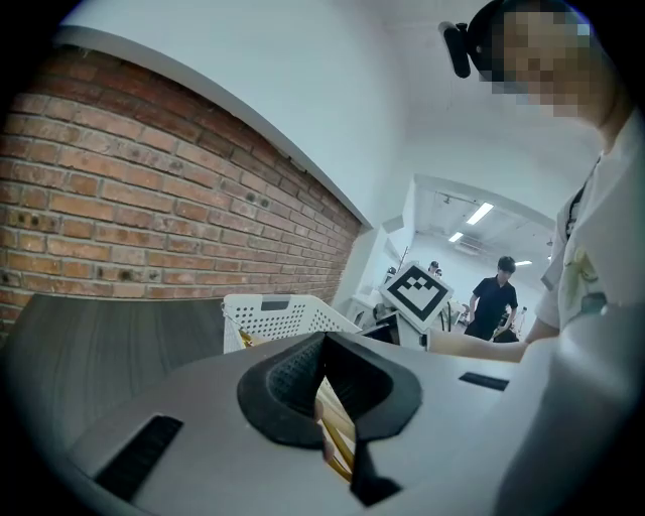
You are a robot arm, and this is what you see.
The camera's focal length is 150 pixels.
[INFO] the basket camera distance: 36.6 centimetres
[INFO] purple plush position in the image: not in the image
